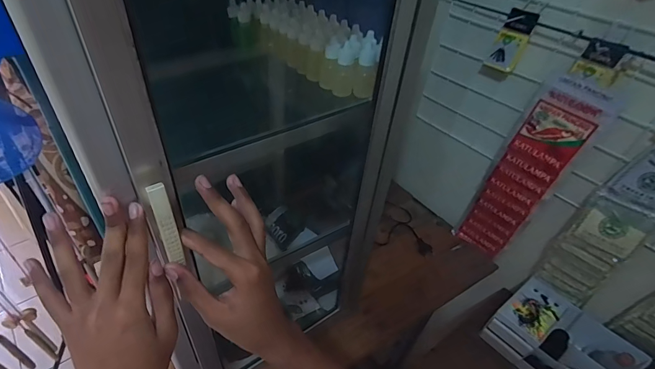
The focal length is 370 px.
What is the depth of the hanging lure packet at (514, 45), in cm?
64.4
